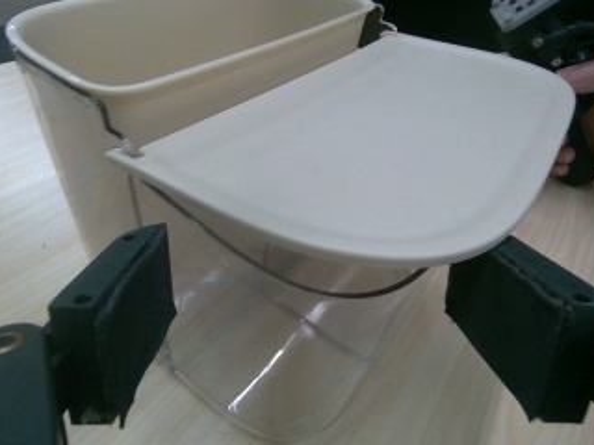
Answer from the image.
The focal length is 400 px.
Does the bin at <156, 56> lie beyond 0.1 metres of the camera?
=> yes
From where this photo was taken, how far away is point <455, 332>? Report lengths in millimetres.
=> The camera is 229 millimetres from point <455, 332>.
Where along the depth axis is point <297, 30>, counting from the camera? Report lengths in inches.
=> I'd say 8.6 inches.
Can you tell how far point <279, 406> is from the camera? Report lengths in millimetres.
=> The camera is 183 millimetres from point <279, 406>.
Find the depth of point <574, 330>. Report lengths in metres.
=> 0.068 metres.
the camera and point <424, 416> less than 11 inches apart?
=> yes
